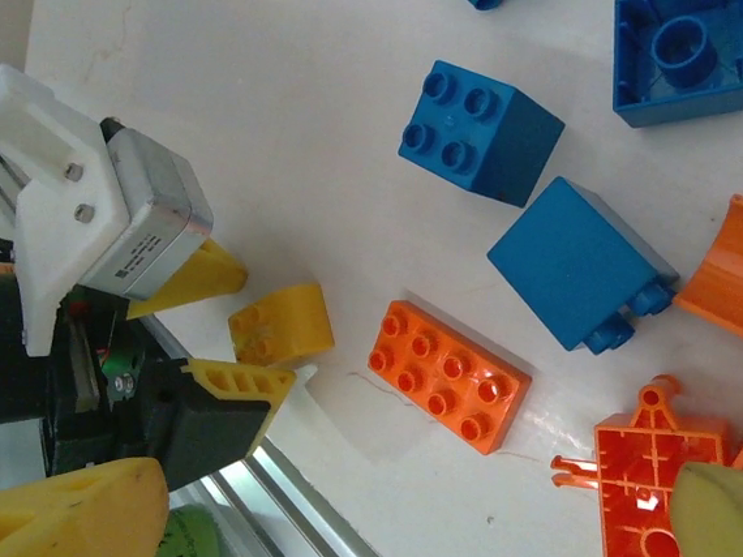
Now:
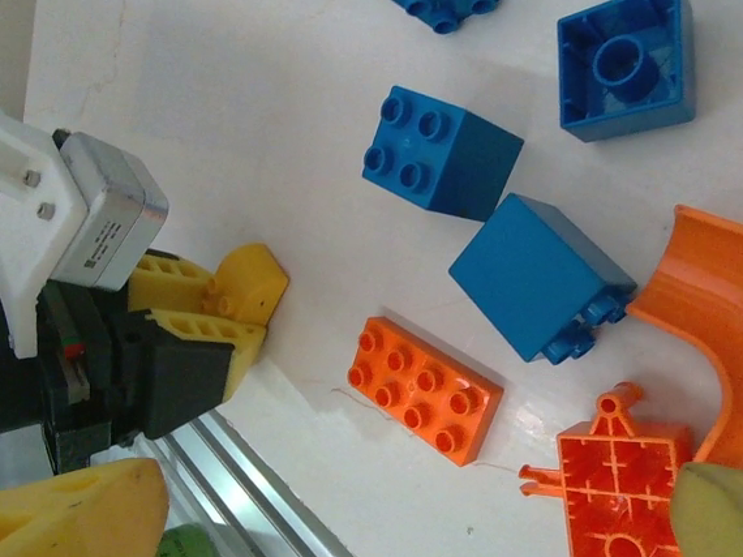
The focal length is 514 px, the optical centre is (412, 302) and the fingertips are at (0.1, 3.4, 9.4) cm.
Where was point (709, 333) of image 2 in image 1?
out of view
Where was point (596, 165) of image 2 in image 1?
[642, 151]
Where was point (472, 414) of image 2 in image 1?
[500, 402]
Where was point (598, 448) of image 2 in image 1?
[638, 440]
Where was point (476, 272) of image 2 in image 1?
[517, 258]
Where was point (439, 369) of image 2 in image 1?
[467, 356]
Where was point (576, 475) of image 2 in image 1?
[613, 467]
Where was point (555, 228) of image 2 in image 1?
[604, 215]
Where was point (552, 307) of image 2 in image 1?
[597, 295]
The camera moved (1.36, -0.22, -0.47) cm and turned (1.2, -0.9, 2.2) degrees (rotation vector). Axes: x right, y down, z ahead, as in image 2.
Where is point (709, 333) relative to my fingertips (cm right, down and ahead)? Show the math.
Same point in image 1: out of view, so can't triangulate
Depth by eye ~ 13.1 cm
Right of the camera = (x - centre x) * depth / focal length = (709 - 412) * 13.1 / 514 = 7.6 cm
Down from the camera = (y - centre y) * depth / focal length = (333 - 302) * 13.1 / 514 = 0.8 cm
Offset = (right, down, depth) - fingertips = (7.6, 0.8, 13.1) - (0.1, 3.4, 9.4) = (7.5, -2.6, 3.7) cm
Would closing now pinch that exact spot? no
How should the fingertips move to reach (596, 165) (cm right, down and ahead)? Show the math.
Same point in image 1: (642, 151)
Lens distortion: small
Without the rotation = (642, 151) rotated by (-1.2, 0.9, -2.2) degrees = (645, 153)
Shift in x = 645 - 596 = 49 px
Pixels from centre = 645 - 412 = 233 px
Depth = (focal length * move right - pixels from centre * move ahead) / shift = (514 * 1.36 - 233 * (-0.47)) / 49 = (699.04 - (-109.51)) / 49 = 808.55 / 49 = 16.5 cm
Right of the camera = (x - centre x) * depth / focal length = (596 - 412) * 16.5 / 514 = 5.9 cm
Down from the camera = (y - centre y) * depth / focal length = (165 - 302) * 16.5 / 514 = -4.4 cm
Offset = (right, down, depth) - fingertips = (5.9, -4.4, 16.5) - (0.1, 3.4, 9.4) = (5.8, -7.8, 7.1) cm
Would closing now pinch that exact spot? no
